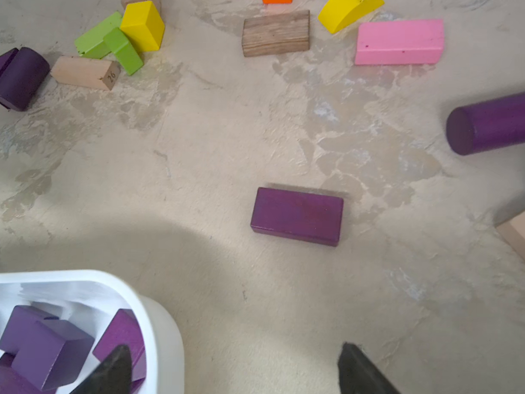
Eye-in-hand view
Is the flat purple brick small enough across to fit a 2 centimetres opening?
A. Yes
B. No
B.
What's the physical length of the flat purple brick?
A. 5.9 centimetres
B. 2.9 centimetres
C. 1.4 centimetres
A.
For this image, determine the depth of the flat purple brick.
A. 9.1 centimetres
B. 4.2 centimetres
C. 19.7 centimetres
C.
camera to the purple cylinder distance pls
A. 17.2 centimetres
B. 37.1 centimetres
A.
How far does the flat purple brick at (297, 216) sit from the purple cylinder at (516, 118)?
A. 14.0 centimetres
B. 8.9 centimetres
A.
